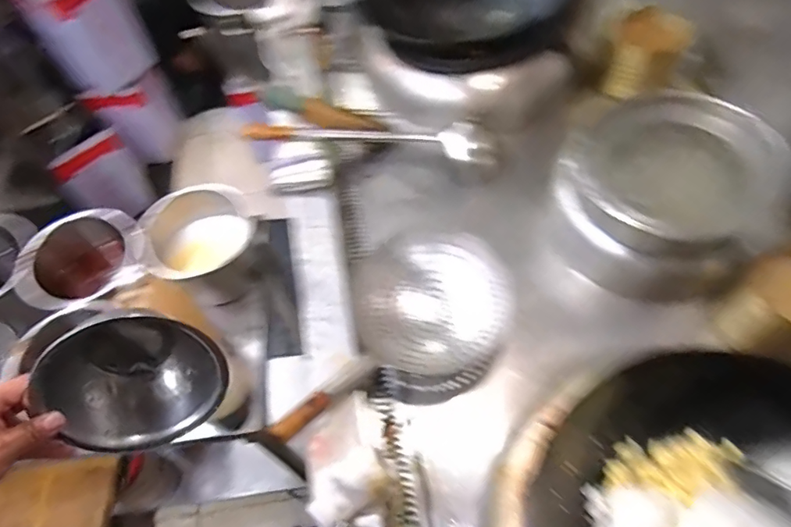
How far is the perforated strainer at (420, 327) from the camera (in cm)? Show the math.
Endpoints: (427, 228), (427, 404)
Real size: about 29.9 cm
Size in the image = 404 - 228 = 176 px
Focal length: about 490 px
Distance from the camera = focal length * real size / size in the image = 490 * 29.9 / 176 = 83.2 cm
